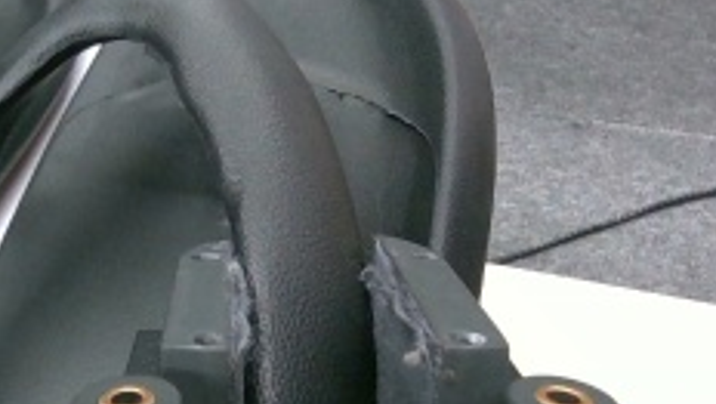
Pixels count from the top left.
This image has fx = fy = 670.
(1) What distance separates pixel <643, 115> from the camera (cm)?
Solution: 125.6 cm.
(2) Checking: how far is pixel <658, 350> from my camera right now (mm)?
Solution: 329 mm.
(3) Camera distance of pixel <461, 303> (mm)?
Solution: 83 mm.
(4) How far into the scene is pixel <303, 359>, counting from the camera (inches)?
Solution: 3.4 in.
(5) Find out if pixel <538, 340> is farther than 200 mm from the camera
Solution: Yes.
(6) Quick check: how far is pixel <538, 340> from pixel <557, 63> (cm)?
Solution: 109.2 cm.
